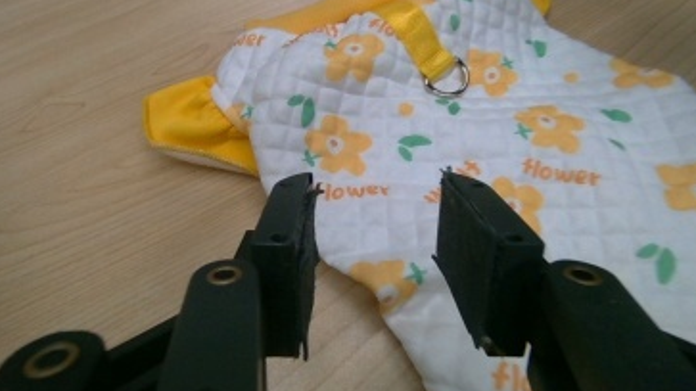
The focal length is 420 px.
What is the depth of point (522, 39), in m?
0.229
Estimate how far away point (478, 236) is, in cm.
8.1
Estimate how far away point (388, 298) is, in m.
0.141
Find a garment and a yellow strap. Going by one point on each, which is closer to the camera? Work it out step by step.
Garment: at (583, 131), depth ≈ 18.1 cm
Yellow strap: at (403, 14), depth ≈ 20.4 cm
Compare the depths: 18.1 < 20.4
Closer to the camera: garment
